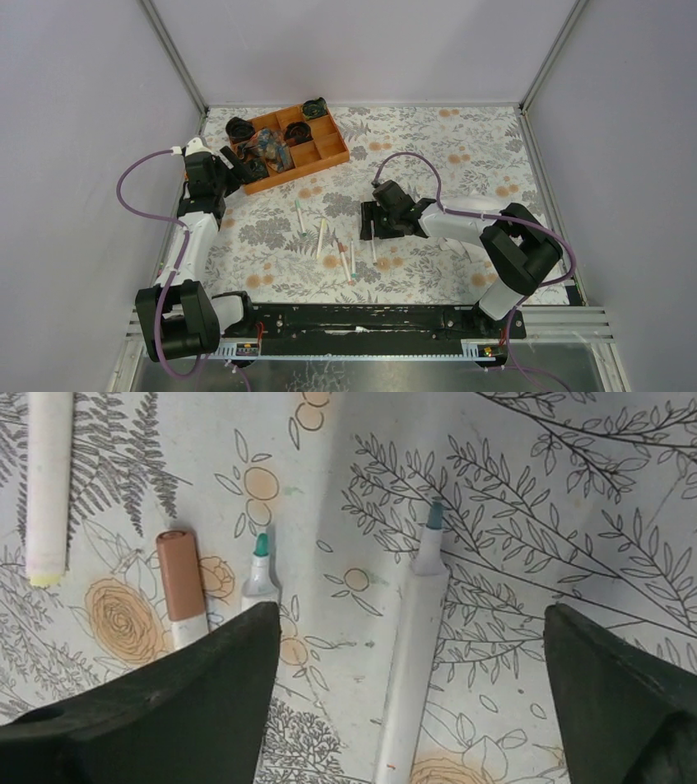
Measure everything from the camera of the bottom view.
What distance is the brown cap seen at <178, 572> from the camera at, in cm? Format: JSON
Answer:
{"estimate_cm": 19.1}
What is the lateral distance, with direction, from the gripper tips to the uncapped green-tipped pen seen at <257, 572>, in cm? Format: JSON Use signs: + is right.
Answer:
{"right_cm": -5.0}
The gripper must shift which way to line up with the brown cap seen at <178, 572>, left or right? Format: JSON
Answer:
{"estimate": "left"}
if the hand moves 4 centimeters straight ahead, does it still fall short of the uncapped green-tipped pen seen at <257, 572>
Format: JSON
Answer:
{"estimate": false}
